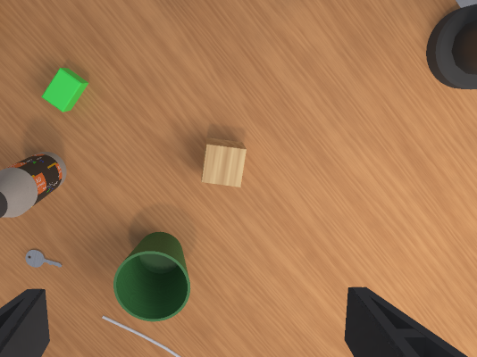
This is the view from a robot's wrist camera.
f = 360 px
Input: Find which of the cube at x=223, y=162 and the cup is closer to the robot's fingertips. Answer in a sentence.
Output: Pretty sure it's the cube.
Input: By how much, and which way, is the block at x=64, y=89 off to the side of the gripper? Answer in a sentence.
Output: I'd say 144 millimeters to the left.
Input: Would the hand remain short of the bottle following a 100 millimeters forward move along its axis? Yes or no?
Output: Yes.
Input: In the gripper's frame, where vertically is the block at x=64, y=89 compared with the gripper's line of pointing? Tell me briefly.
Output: Around 57 millimeters up, I think.
